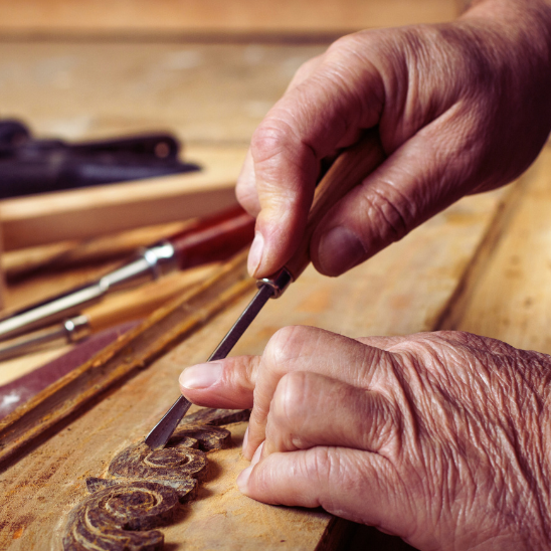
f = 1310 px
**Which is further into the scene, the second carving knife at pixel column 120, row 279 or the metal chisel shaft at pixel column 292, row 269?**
second carving knife

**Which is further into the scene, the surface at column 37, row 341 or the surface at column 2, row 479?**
surface at column 37, row 341

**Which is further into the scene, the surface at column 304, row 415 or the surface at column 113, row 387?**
surface at column 113, row 387

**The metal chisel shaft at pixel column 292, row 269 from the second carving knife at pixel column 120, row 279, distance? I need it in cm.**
11.8

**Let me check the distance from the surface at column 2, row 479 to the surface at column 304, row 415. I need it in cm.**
11.5

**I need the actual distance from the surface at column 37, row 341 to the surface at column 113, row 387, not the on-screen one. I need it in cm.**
8.8

